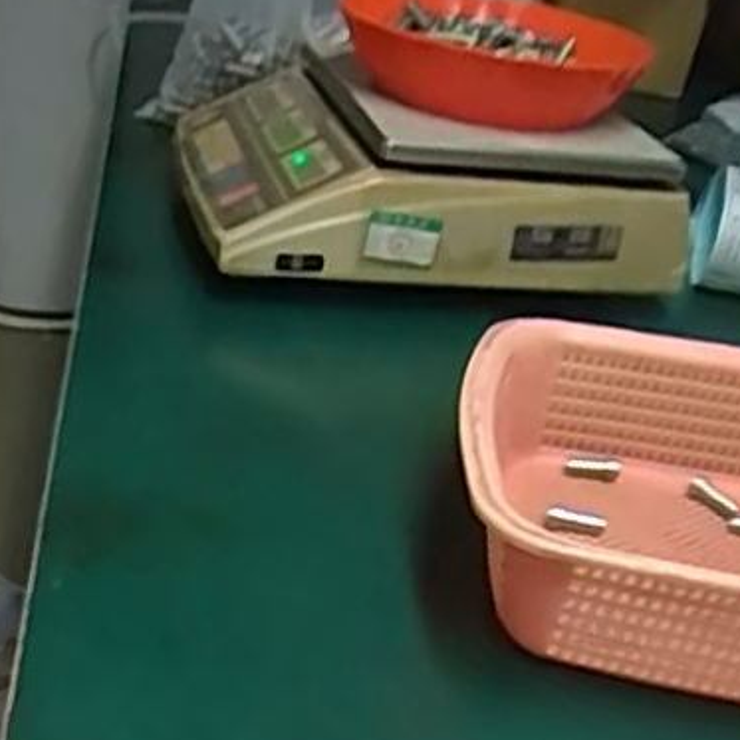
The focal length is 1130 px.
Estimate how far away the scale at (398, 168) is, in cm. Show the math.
Opposite edges: (176, 162), (688, 191)
Real size ≈ 38.5 cm
Size in pixels = √((688 - 176)² + (191 - 162)²) = 513 px
Depth = focal length × real size / size in pixels = 1130 × 38.5 / 513 = 84.8 cm
